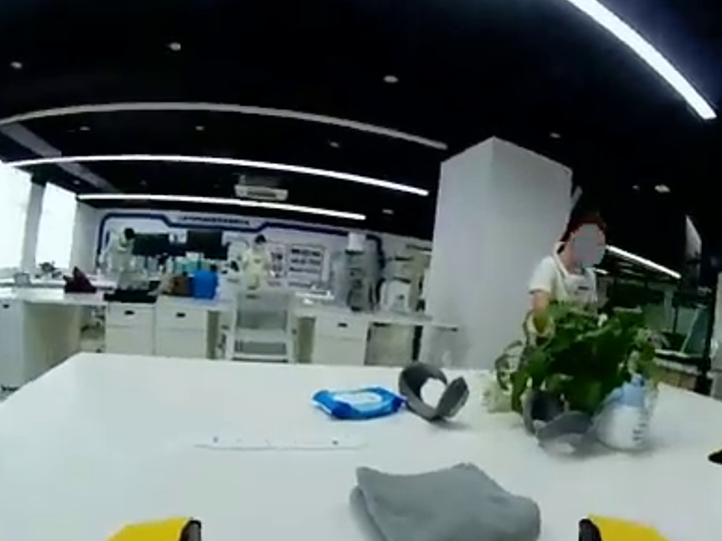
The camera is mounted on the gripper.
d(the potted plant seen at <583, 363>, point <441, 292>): 3.34 m
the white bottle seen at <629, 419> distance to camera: 0.61 m
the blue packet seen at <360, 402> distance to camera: 0.78 m
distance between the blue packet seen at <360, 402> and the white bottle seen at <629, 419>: 0.57 m
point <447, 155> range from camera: 4.55 m
